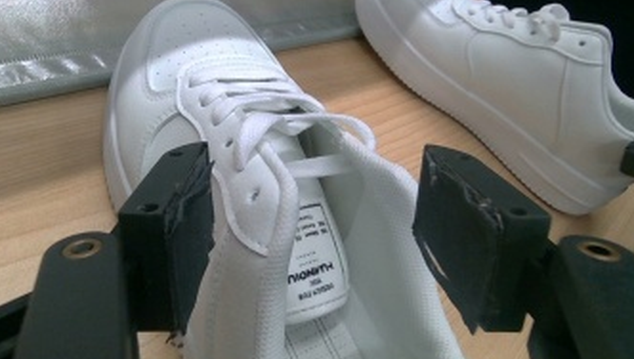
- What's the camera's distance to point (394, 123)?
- 13.3 inches
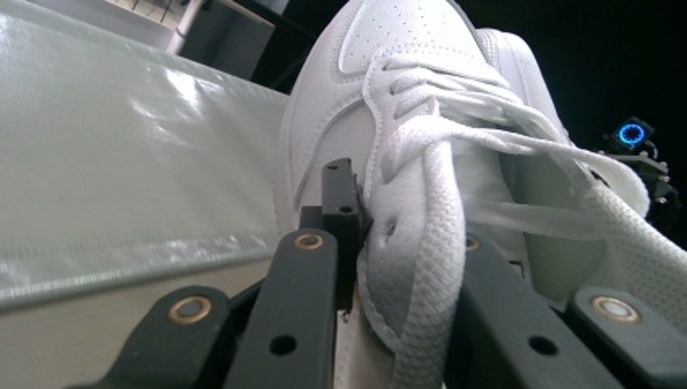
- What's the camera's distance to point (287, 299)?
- 2.4 inches
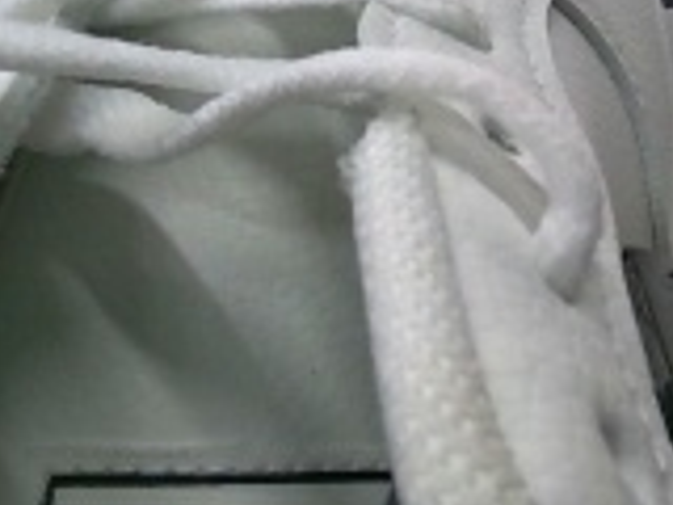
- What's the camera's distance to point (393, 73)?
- 3.5 inches
